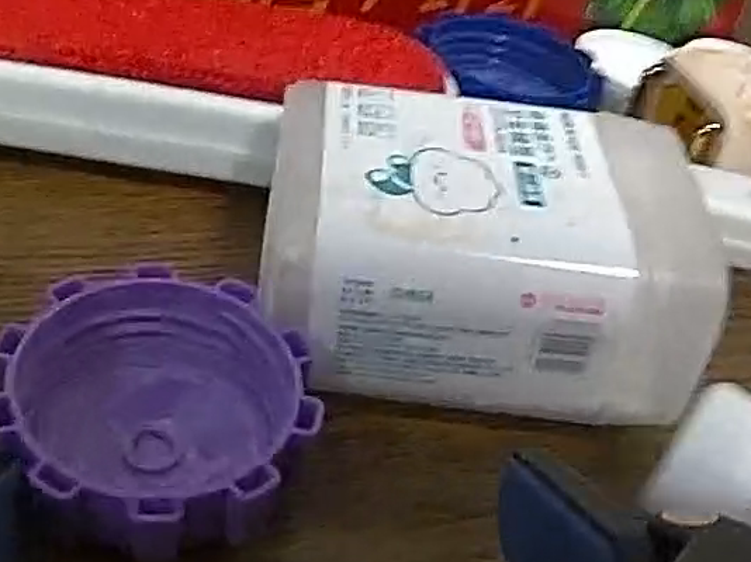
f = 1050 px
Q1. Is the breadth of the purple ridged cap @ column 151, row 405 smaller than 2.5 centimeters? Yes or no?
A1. No

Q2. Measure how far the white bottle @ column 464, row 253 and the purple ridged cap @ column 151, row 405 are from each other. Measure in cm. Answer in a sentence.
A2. Measured point to point, the white bottle @ column 464, row 253 and the purple ridged cap @ column 151, row 405 are 5.7 centimeters apart.

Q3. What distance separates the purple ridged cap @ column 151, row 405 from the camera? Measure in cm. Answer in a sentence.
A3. The estimated depth of the purple ridged cap @ column 151, row 405 from the camera is 16.5 centimeters.

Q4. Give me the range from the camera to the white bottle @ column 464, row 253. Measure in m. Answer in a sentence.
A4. Measured from the camera, the white bottle @ column 464, row 253 is 0.173 meters away.

